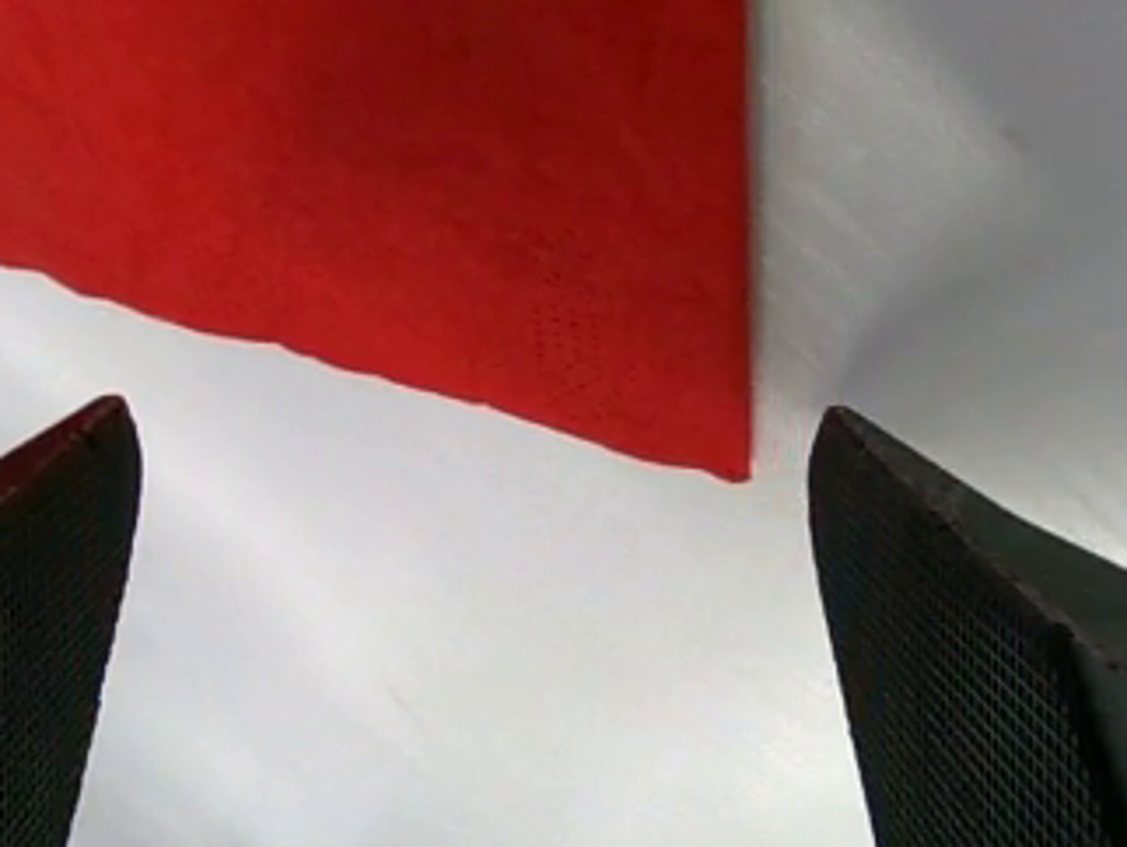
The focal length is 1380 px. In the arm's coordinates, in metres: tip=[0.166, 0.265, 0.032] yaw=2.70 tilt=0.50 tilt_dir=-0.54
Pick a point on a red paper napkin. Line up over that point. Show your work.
Red paper napkin: pixel (397, 106)
Going straight down, the gripper lands at: (554, 318)
Gap right in the picture ~ -0.020 m
Gap up in the picture ~ 0.025 m
Picture right, in the arm's axes = (cos(yaw), sin(yaw)) = (cos(2.70), sin(2.70)) = (-0.904, 0.427)
Picture up, in the arm's axes = (-sin(yaw), cos(yaw)) = (-0.427, -0.904)
Move = gap right * picture right + gap up * picture up = -0.020 * (-0.904, 0.427) + 0.025 * (-0.427, -0.904) = (0.007, -0.031) m
Goal = tip + move = (0.166, 0.265) + (0.007, -0.031) = (0.173, 0.234) m
Distance to move = sqrt(0.007**2 + (-0.031)**2) = 0.032 m
Lined up before the move (within 0.02 m)? 0.032 >= 0.02, so no
